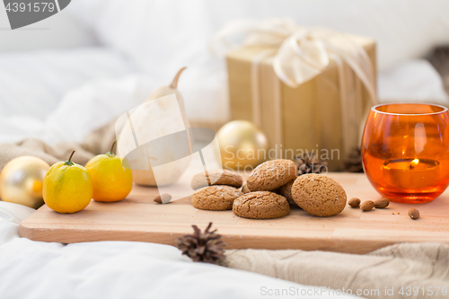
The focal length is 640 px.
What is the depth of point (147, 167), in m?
0.612
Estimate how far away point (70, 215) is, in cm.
55.5
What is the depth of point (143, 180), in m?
0.623
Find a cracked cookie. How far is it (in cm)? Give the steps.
Pixel: (260, 206)
Edge pixels: (233, 206), (289, 206)
Size in pixels = 289 − 233 = 56 px
Actual size ≈ 4.8 cm
Depth = focal length × actual size ÷ size in pixels = 640 × 4.8 ÷ 56 = 54.9 cm
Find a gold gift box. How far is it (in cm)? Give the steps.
Pixel: (300, 105)
Edge pixels: (228, 82), (363, 125)
Size in pixels = √((363 − 228)² + (125 − 82)²) = 142 px
Actual size ≈ 16.3 cm
Depth = focal length × actual size ÷ size in pixels = 640 × 16.3 ÷ 142 = 73.5 cm
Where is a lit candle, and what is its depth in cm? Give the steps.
Pixel: (410, 172)
Edge pixels: (383, 173), (439, 171)
Size in pixels = √((439 − 383)² + (173 − 171)²) = 56 px
Actual size ≈ 4.8 cm
Depth = focal length × actual size ÷ size in pixels = 640 × 4.8 ÷ 56 = 54.9 cm
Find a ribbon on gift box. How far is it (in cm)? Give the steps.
Pixel: (301, 65)
Edge pixels: (222, 29), (376, 99)
Size in pixels = √((376 − 222)² + (99 − 29)²) = 169 px
Actual size ≈ 19.7 cm
Depth = focal length × actual size ÷ size in pixels = 640 × 19.7 ÷ 169 = 74.6 cm
